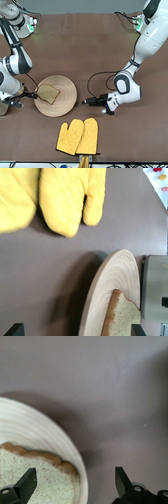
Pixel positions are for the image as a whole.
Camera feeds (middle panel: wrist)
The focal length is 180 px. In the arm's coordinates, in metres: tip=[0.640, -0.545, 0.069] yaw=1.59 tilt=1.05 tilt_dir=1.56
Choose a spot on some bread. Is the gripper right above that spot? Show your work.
Bread: at (122, 319)
Where the gripper would land: (23, 319)
Offset right in the picture ≈ 0.222 m
Offset up in the picture ≈ -0.077 m
Picture right, in the arm's axes = (cos(yaw), sin(yaw)) = (cos(1.59), sin(1.59)) = (-0.019, 1.000)
Picture up, in the arm's axes = (-sin(yaw), cos(yaw)) = (-1.000, -0.019)
Move = offset right × picture right + offset up × picture up = 0.222 × (-0.019, 1.000) + (-0.077) × (-1.000, -0.019) = (0.073, 0.223) m
Goal = tip + move = (0.640, -0.545) + (0.073, 0.223) = (0.713, -0.322) m
Distance to move = √(0.073² + 0.223²) = 0.235 m
Lined up (within 0.02 m)? 0.235 ≥ 0.02, so no
